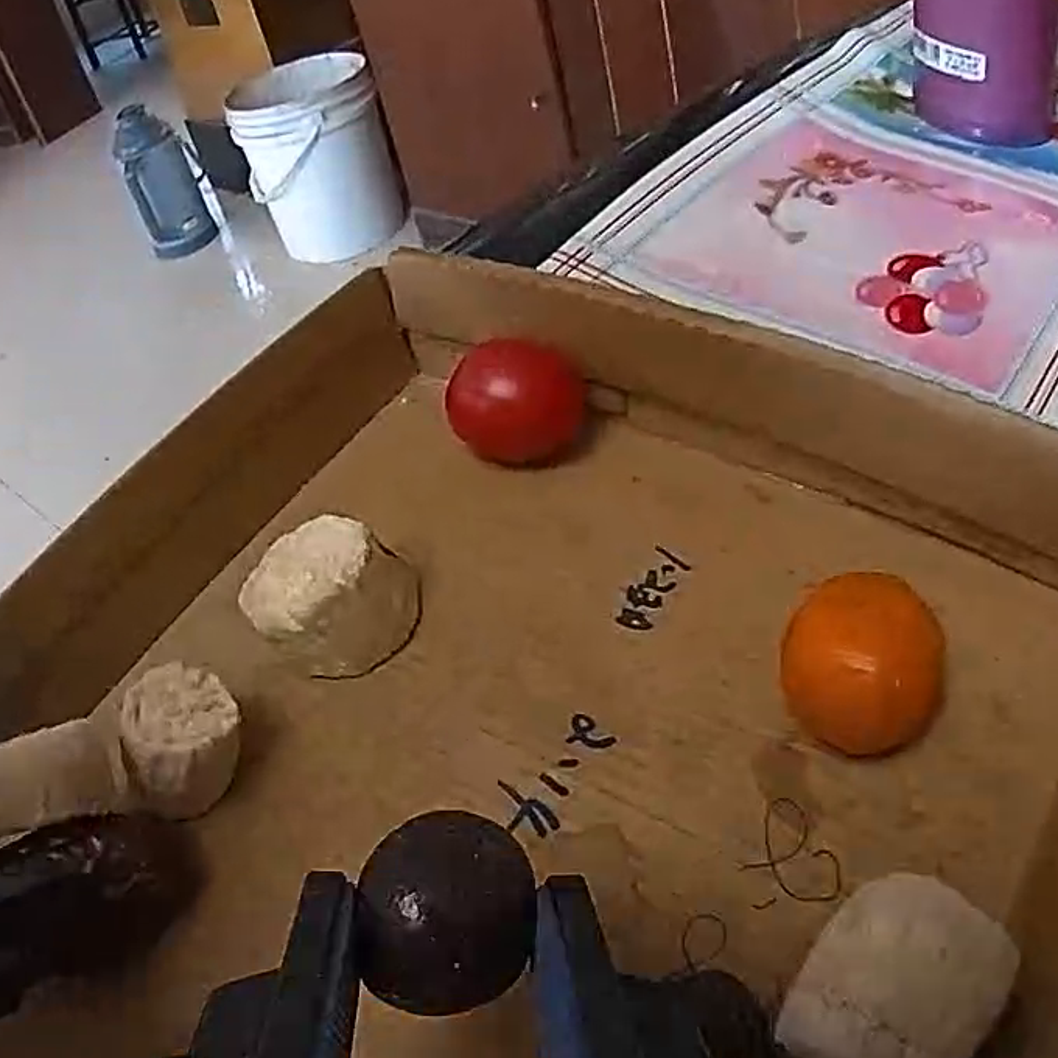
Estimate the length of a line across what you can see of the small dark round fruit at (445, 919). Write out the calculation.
True span ≈ 2.6 cm
Edges: (445, 811), (445, 1015)
Apparent span = 1015 - 811 = 204 px
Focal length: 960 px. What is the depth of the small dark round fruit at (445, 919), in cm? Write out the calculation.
Distance from the camera = focal length * true span / apparent span = 960 * 2.6 / 204 = 12.2 cm
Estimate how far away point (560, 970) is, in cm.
10.0
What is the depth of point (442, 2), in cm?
123.9
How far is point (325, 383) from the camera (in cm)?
24.1
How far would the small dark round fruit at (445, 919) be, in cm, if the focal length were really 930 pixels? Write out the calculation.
Distance from the camera = focal length * true span / apparent span = 930 * 2.6 / 204 = 11.9 cm
